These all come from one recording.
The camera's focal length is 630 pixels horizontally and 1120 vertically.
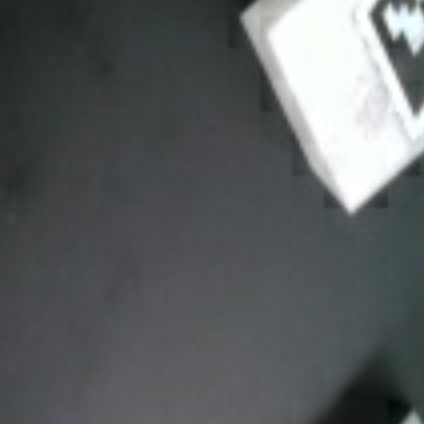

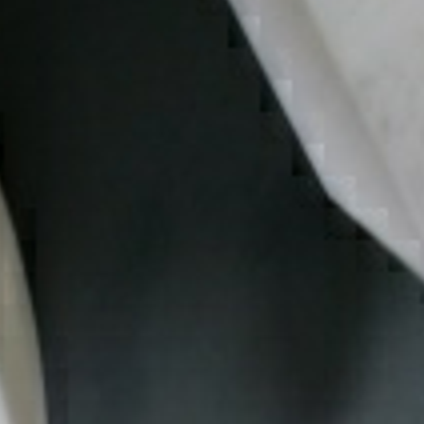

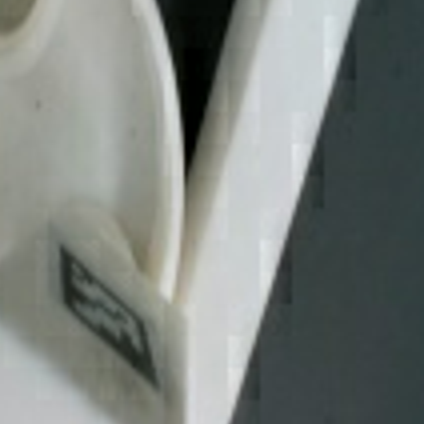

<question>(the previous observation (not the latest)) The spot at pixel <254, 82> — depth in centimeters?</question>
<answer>About 9.9 cm</answer>
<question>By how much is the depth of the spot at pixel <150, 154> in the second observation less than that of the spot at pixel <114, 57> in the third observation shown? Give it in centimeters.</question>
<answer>7.4 cm</answer>
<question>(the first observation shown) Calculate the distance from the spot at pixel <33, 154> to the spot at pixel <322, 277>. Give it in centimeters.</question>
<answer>About 9.4 cm</answer>
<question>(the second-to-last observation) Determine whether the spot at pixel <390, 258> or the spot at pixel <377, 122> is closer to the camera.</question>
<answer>The spot at pixel <377, 122></answer>
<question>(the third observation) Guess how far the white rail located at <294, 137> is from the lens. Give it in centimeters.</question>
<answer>About 16.6 cm</answer>
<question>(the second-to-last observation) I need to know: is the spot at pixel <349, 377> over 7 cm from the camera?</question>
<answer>Yep</answer>
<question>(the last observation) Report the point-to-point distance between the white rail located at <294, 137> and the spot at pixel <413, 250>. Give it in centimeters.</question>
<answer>About 6.7 cm</answer>
